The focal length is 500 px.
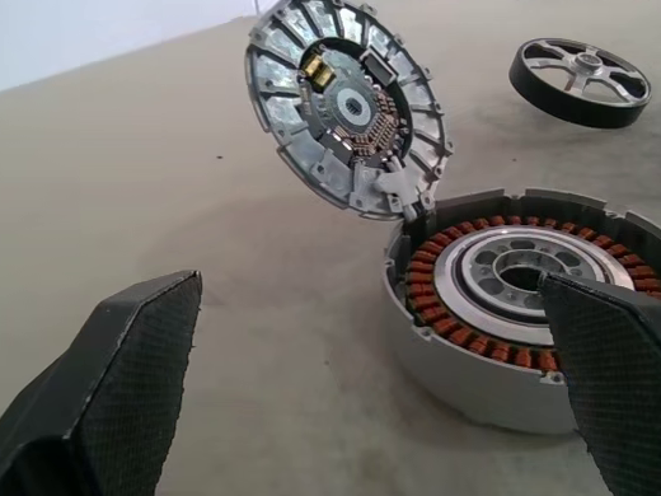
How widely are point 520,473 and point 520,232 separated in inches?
3.01

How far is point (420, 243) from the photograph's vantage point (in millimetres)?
178

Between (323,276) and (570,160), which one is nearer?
(323,276)

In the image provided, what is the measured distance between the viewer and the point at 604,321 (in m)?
0.081

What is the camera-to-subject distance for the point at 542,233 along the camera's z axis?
0.167 m

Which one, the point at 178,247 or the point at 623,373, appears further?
the point at 178,247

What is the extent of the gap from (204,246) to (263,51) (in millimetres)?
103

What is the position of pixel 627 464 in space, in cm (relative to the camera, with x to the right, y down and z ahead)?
(4.4, 3.2, 7.4)

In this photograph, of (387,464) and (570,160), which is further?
(570,160)

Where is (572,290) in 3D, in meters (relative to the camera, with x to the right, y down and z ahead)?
(0.044, 0.008, 0.092)

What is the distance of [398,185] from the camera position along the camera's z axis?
0.171m

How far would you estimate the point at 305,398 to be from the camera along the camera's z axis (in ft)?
0.505

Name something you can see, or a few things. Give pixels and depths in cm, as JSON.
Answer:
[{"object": "housing", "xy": [515, 296], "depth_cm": 14.4}, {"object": "rotor", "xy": [580, 62], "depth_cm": 29.5}]

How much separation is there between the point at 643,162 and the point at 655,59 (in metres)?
0.187

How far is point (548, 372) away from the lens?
4.82 inches

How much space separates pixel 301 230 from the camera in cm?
23.2

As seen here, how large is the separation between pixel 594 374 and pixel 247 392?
4.15 inches

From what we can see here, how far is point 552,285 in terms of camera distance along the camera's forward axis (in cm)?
10.1
